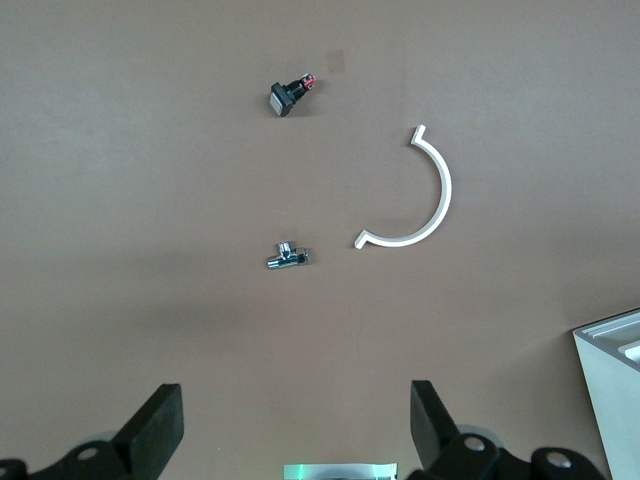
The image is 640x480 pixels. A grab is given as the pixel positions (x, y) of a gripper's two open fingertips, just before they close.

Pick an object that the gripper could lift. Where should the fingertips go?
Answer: [[282, 76], [303, 110]]

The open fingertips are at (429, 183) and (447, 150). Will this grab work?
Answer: Yes

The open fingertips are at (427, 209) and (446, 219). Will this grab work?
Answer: Yes

